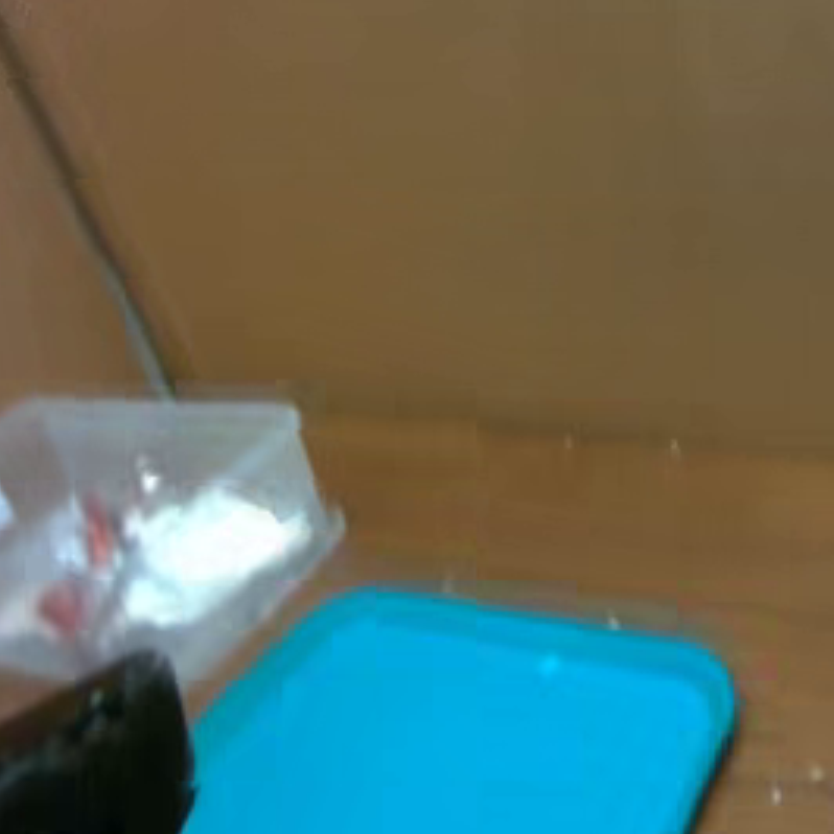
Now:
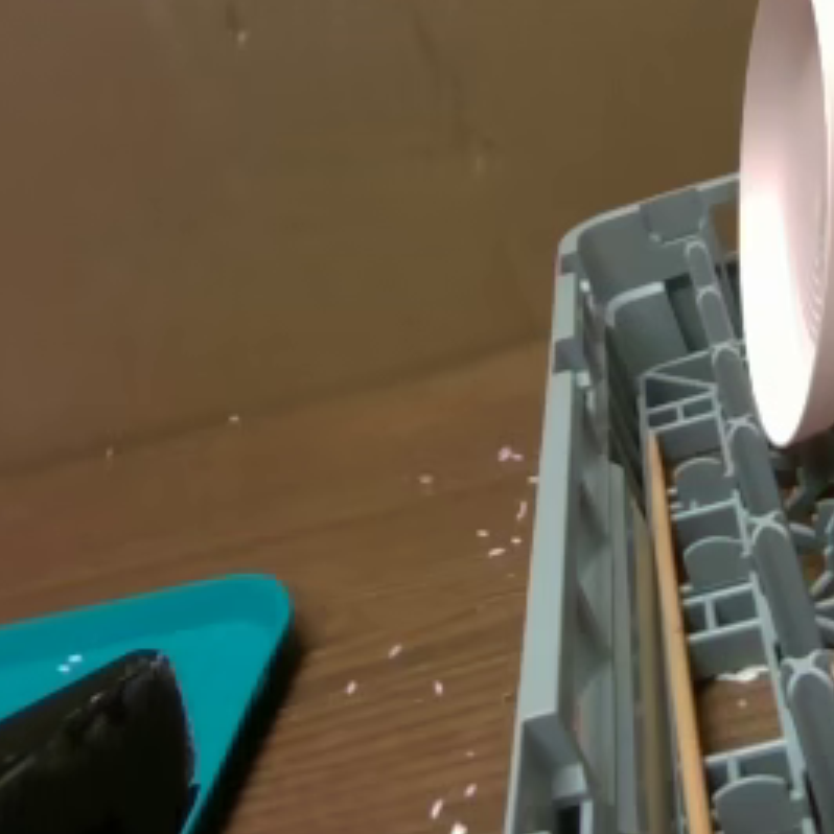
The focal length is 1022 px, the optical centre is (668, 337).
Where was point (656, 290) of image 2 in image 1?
out of view
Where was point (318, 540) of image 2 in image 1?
[749, 619]
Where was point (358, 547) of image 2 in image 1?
[785, 642]
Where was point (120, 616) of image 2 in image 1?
[594, 642]
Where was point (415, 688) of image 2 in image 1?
[833, 822]
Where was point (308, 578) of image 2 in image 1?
[740, 661]
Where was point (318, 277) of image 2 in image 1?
[780, 357]
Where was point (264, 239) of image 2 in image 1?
[744, 315]
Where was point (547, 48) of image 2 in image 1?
out of view
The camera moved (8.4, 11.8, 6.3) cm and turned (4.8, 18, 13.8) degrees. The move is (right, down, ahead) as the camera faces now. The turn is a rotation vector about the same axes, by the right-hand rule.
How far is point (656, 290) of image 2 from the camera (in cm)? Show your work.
Match in image 1: out of view, so can't triangulate
Depth by eye ≈ 50.4 cm
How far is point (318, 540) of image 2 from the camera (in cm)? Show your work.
Match in image 1: (749, 619)
Lens distortion: small
Without the rotation = (749, 619) rotated by (-4.8, -18, -13.8) degrees = (504, 729)
Disparity in y = 729 - 540 = 189 px
Pixels from centre = 729 - 337 = 392 px
Depth = (focal length · move down - pixels from centre · move ahead) / disparity = (1022 · 11.8 - 392 · 6.3) / 189 = (12059.6 - 2469.6) / 189 = 9590 / 189 = 50.7 cm
